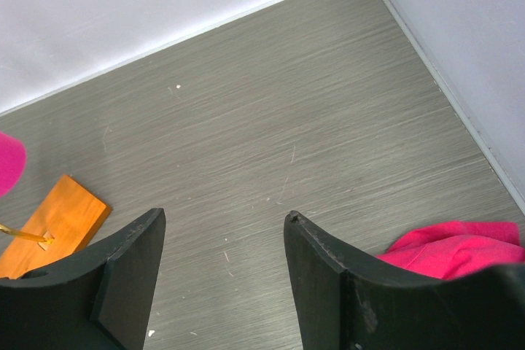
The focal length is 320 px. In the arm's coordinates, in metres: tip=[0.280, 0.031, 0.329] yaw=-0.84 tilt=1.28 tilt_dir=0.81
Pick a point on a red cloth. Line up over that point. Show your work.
Red cloth: pixel (445, 251)
Spot straight below the gripper: (286, 278)
Offset right in the image ≈ 0.177 m
Offset up in the image ≈ 0.016 m
Image right, in the arm's axes = (cos(yaw), sin(yaw)) = (cos(-0.84), sin(-0.84)) = (0.667, -0.745)
Image up, in the arm's axes = (-sin(yaw), cos(yaw)) = (0.745, 0.667)
Move = offset right × image right + offset up × image up = 0.177 × (0.667, -0.745) + 0.016 × (0.745, 0.667) = (0.130, -0.121) m
Goal = tip + move = (0.280, 0.031) + (0.130, -0.121) = (0.410, -0.090) m
Distance to move = √(0.130² + (-0.121)²) = 0.178 m
Already lined up (within 0.02 m)? 0.178 ≥ 0.02, so no
